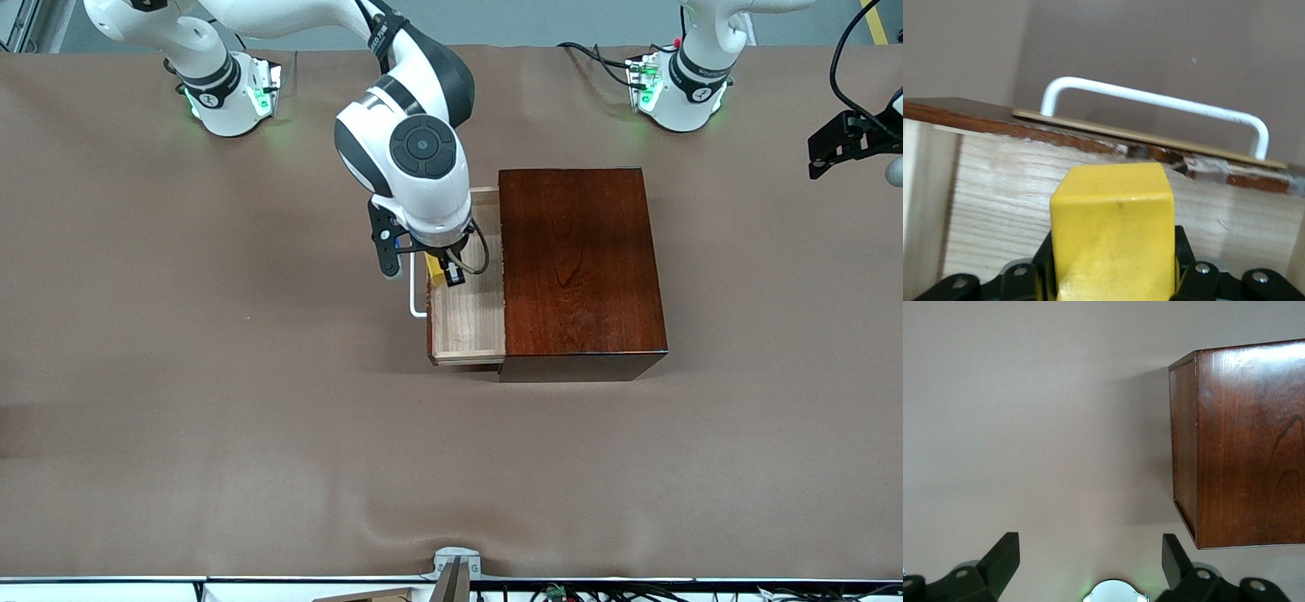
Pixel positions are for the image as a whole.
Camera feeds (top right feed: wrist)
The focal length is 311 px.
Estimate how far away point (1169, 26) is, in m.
0.352
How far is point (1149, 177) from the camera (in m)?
0.151
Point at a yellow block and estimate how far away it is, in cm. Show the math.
Location: (1111, 234)
Endpoints: (1052, 238), (1174, 232)
Size in the image = sqrt((1174 - 1052)^2 + (238 - 232)^2) = 122 px
Physical size ≈ 5.2 cm
Distance from the camera = focal length * physical size / size in the image = 311 * 5.2 / 122 = 13.3 cm
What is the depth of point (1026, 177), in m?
0.250
